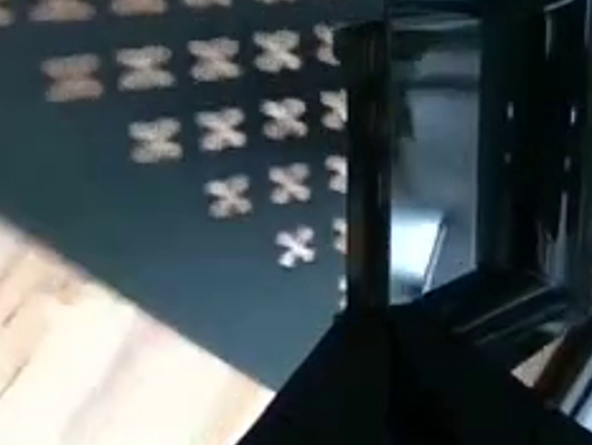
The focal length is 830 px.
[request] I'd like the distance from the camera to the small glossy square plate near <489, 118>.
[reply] 4.8 inches
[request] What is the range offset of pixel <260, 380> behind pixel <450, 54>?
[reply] 1.0 inches
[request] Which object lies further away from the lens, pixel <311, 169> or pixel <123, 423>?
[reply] pixel <123, 423>
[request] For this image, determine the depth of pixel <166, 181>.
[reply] 5.1 inches
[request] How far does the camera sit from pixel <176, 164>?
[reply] 5.1 inches
